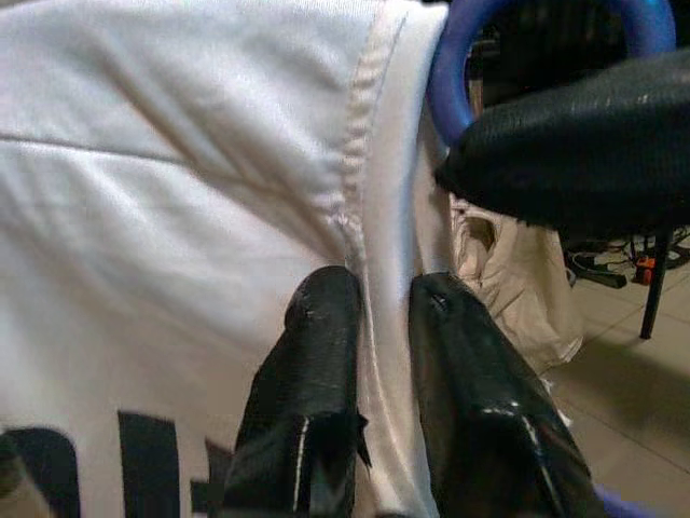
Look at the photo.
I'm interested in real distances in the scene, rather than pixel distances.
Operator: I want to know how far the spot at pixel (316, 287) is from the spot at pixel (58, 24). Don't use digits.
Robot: ninety-eight millimetres
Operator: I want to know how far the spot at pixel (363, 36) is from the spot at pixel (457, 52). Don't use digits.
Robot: nineteen millimetres
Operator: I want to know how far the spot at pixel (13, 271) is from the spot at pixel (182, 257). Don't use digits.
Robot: eighty-five millimetres
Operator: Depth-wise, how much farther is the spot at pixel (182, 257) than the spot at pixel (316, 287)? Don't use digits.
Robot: thirty-three millimetres
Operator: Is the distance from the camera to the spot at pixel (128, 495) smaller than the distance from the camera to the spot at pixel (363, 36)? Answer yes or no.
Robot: no
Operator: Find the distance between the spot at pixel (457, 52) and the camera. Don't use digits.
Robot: eighty-two millimetres
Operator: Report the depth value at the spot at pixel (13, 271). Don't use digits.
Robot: one hundred fifty-seven millimetres
